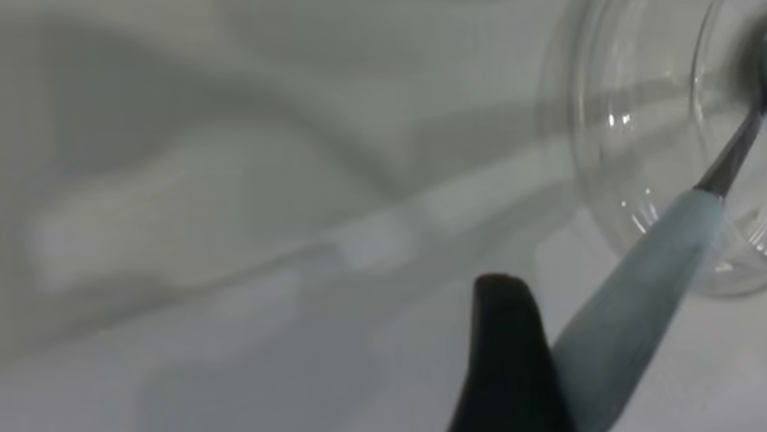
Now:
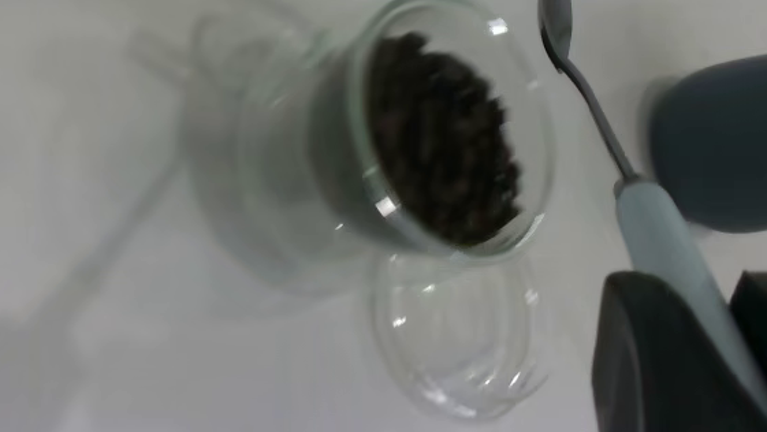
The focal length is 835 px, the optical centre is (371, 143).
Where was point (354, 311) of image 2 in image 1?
out of view
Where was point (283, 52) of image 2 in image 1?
out of view
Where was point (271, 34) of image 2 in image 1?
out of view
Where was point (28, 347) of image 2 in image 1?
out of view
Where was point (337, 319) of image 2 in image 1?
[548, 6]
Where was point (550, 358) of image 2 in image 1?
out of view
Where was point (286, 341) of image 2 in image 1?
[463, 26]
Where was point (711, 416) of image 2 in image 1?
on the gripper
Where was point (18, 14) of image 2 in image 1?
out of view
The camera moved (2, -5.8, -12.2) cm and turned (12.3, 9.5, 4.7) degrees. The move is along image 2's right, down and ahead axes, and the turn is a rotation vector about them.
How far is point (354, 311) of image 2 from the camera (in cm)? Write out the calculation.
Same point in image 1: out of view, so can't triangulate
Depth by eye ≈ 32.3 cm
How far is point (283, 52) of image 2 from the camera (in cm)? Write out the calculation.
Same point in image 1: out of view, so can't triangulate
Depth by eye ≈ 32.5 cm
